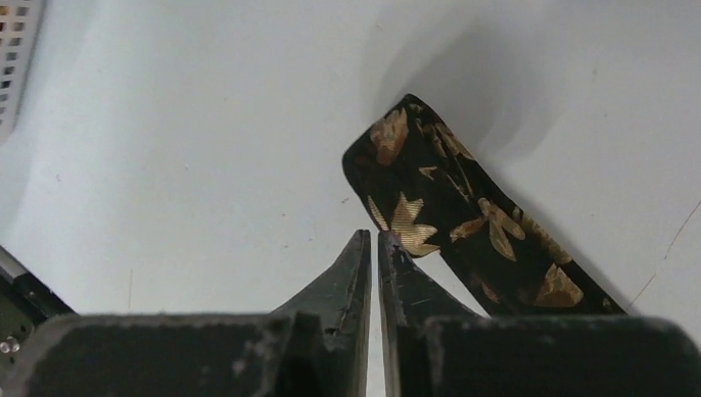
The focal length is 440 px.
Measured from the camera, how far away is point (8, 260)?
37.9 centimetres

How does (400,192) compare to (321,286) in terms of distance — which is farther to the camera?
(400,192)

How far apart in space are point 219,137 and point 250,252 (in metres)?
0.075

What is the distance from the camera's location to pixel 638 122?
0.187 m

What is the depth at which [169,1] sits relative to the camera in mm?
264

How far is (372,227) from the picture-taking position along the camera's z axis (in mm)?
248

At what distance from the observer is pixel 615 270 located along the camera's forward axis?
0.205 m

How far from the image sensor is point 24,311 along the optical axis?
0.372 m

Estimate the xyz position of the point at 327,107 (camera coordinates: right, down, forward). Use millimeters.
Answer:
(-12, -50, 242)

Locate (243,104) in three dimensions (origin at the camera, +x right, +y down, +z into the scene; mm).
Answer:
(-62, -55, 261)

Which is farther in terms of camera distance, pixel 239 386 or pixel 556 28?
pixel 556 28

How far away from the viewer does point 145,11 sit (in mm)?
271

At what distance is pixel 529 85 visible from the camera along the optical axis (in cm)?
20.1

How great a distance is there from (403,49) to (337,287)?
0.159 meters

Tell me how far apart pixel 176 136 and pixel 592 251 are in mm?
250

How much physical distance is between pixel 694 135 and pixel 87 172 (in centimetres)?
36.6

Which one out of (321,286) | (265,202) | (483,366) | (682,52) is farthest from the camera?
(265,202)

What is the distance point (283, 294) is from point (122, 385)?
0.255 m

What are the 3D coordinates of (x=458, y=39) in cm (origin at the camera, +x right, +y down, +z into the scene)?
(5.2, -7.7, 20.8)

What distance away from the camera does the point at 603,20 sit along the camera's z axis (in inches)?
7.22

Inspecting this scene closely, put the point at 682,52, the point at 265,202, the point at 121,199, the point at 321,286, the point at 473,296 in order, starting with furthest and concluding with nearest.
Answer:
the point at 121,199
the point at 265,202
the point at 473,296
the point at 682,52
the point at 321,286

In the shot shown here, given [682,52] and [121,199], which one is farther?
[121,199]

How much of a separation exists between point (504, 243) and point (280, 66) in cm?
15.3
